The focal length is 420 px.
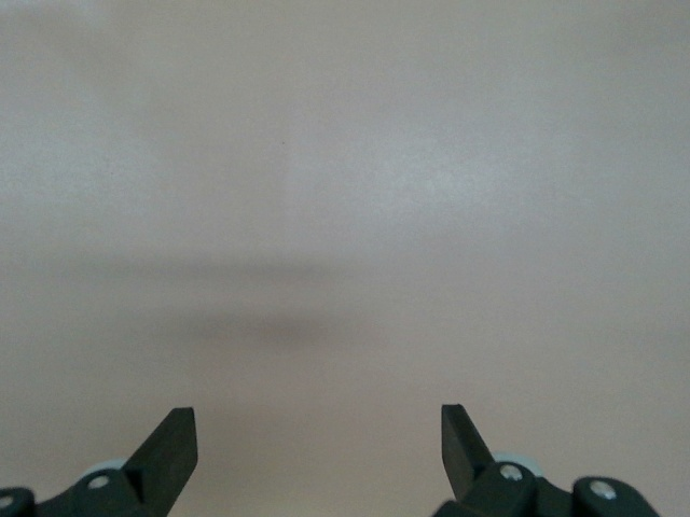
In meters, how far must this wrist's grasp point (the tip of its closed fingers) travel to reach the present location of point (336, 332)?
0.443

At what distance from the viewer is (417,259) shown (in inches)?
23.22

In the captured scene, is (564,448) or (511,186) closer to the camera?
(511,186)

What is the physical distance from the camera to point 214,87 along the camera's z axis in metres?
0.573

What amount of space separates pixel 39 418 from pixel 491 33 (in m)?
0.865

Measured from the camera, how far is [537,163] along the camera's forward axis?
0.570 metres

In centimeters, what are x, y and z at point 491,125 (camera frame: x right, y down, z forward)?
(19.5, -18.4, 56.6)

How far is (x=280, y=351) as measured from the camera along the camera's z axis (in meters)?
0.611

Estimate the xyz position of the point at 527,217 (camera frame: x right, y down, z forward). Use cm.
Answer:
(25.0, -6.0, 57.8)

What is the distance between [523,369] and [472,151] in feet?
1.055

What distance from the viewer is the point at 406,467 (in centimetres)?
62.5

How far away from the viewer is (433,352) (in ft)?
1.981

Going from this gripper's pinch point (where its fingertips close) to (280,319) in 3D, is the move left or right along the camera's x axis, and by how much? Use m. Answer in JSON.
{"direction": "left", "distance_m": 0.086}

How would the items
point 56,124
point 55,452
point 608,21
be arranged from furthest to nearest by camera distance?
1. point 55,452
2. point 56,124
3. point 608,21

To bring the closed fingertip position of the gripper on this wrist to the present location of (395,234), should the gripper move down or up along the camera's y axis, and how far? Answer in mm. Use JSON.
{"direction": "up", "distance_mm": 96}

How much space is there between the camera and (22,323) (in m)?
0.619

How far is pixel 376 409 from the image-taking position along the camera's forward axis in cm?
61.6

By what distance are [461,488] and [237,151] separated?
540 mm

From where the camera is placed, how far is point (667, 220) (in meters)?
0.572

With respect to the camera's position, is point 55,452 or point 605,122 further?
point 55,452

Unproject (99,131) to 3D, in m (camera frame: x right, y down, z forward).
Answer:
(-0.351, -0.182, 0.585)

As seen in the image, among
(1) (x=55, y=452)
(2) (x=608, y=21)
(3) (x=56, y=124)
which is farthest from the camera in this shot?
(1) (x=55, y=452)

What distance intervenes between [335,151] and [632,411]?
0.572 metres

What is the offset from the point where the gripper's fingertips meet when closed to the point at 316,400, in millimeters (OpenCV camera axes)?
(-35, 148, 453)

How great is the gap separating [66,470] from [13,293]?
286mm

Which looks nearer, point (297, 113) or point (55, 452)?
point (297, 113)

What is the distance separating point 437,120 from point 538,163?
0.151 metres
